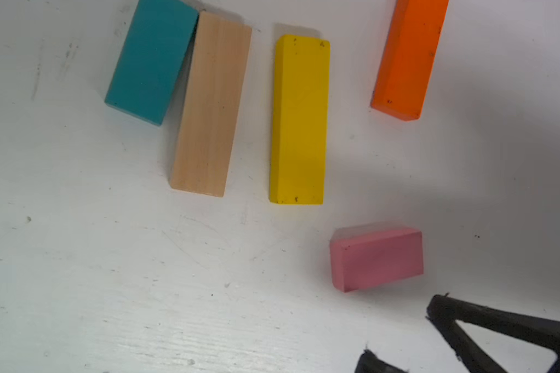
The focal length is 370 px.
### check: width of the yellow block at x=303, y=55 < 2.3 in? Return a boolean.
True

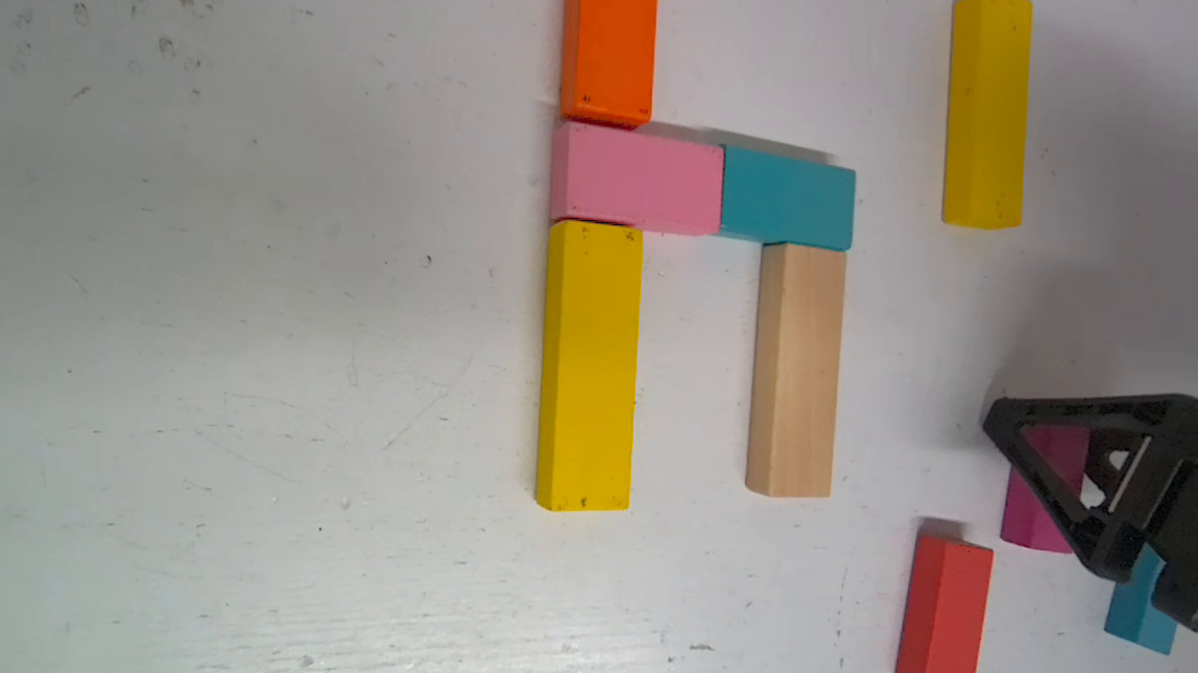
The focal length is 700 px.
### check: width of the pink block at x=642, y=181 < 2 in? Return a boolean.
True

